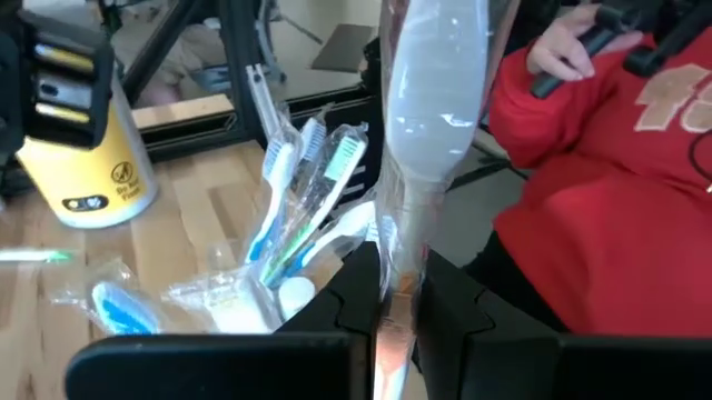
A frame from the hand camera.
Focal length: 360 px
[request] Do you think the wrapper at (392, 300) or the spot at (364, 26) is closer to the camera? Tell me briefly.
[reply] It's the wrapper at (392, 300).
[request] Which of the spot at (562, 279) or the spot at (490, 355) is the shorter distance from the camera? Tell me briefly.
[reply] The spot at (490, 355), by the look of it.
[request] Between the spot at (290, 20) and the spot at (551, 59), which is nearer the lens? Tell me briefly.
[reply] The spot at (551, 59), by the look of it.
[request] Does the spot at (666, 57) or the spot at (87, 175) sit farther from the camera? Tell me briefly.
[reply] The spot at (666, 57) lies farther out.
[request] How far do you reckon the wrapper at (392, 300) is from the spot at (551, 59)? Tell me briefly.
[reply] It comes to 19.3 inches.
[request] how far is the spot at (490, 355) from the spot at (364, 26) in real life
Tell me briefly.
[reply] approx 154.9 inches
